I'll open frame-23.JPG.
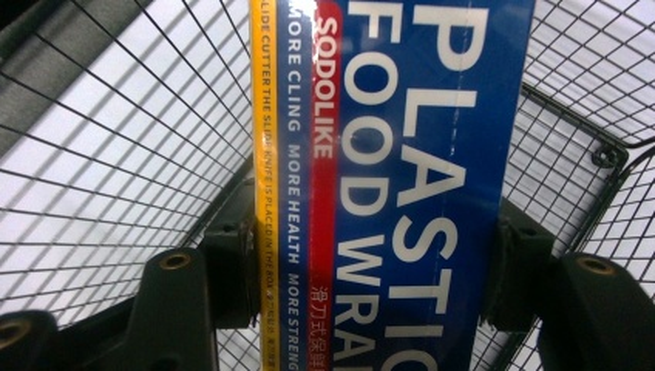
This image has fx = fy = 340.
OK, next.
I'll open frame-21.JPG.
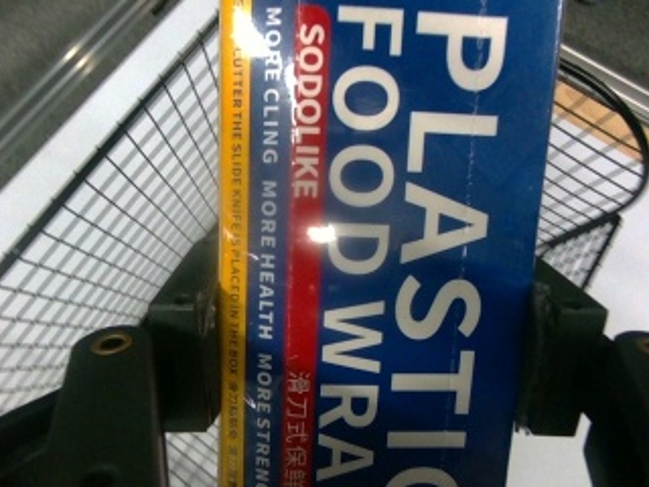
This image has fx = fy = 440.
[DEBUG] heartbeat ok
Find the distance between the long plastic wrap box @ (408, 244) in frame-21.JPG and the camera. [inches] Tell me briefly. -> 2.6 inches, roughly.
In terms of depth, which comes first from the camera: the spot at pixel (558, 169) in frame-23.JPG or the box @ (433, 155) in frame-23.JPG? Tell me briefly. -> Going with the box @ (433, 155) in frame-23.JPG.
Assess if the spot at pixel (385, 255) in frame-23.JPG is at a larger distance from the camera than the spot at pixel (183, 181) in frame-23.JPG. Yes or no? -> No
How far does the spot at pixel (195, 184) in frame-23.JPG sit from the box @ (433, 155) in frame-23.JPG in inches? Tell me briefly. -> Looks like 6.7 inches.
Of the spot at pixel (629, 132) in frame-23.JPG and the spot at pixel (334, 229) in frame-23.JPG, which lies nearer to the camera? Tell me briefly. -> the spot at pixel (334, 229) in frame-23.JPG
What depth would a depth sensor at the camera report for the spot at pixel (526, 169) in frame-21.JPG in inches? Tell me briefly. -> Maybe 2.6 inches.
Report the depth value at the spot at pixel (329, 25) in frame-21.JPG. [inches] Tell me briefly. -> It's roughly 2.5 inches from the lens.
